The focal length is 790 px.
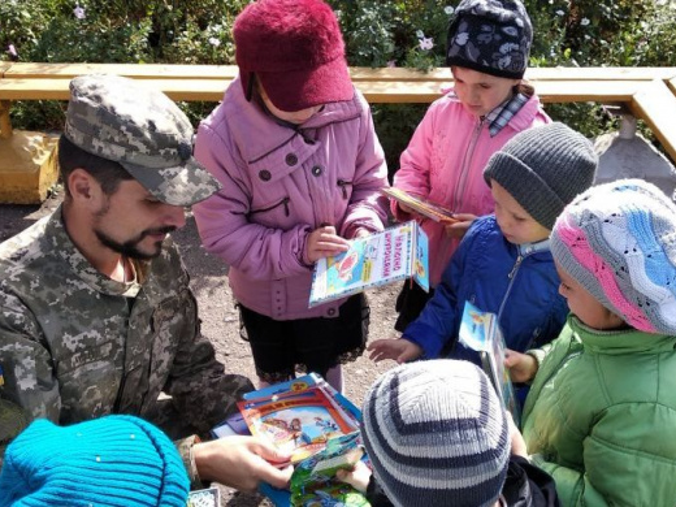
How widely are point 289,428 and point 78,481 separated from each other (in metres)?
0.96

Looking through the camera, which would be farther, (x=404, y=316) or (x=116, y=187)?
(x=404, y=316)

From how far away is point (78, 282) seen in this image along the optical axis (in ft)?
7.23

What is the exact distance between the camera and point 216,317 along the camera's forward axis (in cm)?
452

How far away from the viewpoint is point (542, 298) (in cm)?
258

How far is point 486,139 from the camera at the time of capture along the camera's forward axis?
3.13 meters

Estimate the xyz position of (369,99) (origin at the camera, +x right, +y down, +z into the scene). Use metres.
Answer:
(0.21, -1.01, 5.16)

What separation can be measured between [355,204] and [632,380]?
4.71 feet

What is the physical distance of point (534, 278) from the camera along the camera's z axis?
2575mm

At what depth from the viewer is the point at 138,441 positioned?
1.50m

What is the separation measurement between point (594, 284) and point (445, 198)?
1.43 m

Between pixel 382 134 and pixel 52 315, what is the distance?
3.89m

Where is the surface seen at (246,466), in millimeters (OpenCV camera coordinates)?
(-243, 564, 2094)

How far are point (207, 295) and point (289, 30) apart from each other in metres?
2.46

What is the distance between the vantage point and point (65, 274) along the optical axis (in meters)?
2.19

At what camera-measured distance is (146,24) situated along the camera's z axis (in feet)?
20.7

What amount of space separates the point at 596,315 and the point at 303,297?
135 centimetres

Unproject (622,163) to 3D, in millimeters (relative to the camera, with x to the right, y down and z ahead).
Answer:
(1952, -621, 5358)

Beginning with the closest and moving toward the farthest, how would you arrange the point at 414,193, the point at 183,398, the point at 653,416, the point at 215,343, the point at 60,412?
the point at 653,416 < the point at 60,412 < the point at 183,398 < the point at 414,193 < the point at 215,343

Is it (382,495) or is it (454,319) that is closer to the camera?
(382,495)

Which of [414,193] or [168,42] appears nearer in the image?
[414,193]

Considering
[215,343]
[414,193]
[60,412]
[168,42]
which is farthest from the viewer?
[168,42]

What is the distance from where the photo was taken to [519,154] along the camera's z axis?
2511mm
